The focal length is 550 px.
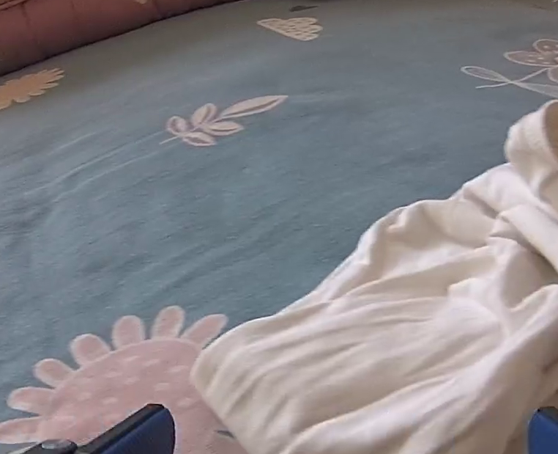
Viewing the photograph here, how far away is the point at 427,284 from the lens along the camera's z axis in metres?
0.241

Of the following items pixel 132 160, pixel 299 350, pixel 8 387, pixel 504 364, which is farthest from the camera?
pixel 132 160

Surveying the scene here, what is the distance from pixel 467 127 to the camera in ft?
1.429

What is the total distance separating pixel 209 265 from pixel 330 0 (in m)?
0.633

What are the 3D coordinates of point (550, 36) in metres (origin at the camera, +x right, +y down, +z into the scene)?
(0.347, -0.261, 0.628)

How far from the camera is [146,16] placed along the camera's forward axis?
2.816 ft

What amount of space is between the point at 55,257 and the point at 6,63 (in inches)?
22.94

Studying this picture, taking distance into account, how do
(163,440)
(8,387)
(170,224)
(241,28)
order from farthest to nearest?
(241,28) > (170,224) > (8,387) > (163,440)

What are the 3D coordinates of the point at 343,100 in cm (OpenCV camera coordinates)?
(5.8, -11.9, 50.1)

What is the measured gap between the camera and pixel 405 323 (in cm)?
21.8

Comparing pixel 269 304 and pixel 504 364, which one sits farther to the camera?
pixel 269 304

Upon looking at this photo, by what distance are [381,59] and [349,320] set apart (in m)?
0.430

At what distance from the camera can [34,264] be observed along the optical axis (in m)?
0.364

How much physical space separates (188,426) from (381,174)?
0.754 feet

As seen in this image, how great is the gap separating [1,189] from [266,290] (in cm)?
30.4

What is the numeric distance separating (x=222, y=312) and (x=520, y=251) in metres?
0.162

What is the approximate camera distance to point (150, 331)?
0.297 meters

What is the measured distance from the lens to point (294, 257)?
0.330 m

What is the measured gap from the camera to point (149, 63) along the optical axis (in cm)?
67.7

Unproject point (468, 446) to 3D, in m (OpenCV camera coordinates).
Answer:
(0.062, 0.072, 0.163)

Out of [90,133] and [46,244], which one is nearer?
[46,244]

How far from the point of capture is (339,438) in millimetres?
183
